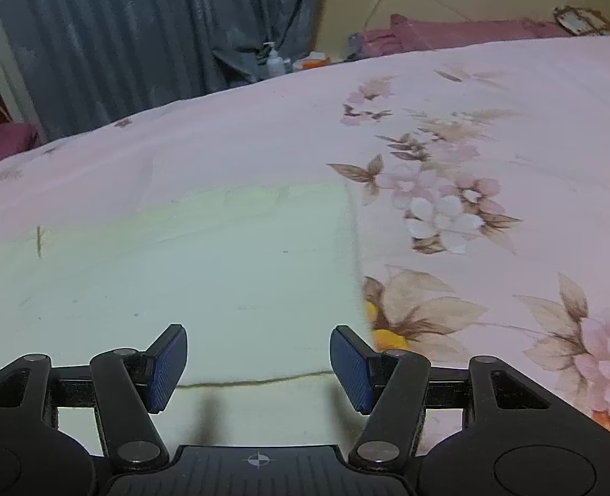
What's the range from the camera to the point at (448,347), in centimeters? Just the number.
21.5

Quick one: depth of the point at (98,184), in centimeters? Just the number.
37.4

How far do you reckon the point at (448,347) is from the point at (215,382), in centimeters? Just the number.
13.1

Is the point at (482,155) further away from the camera than the point at (129,272)?
yes

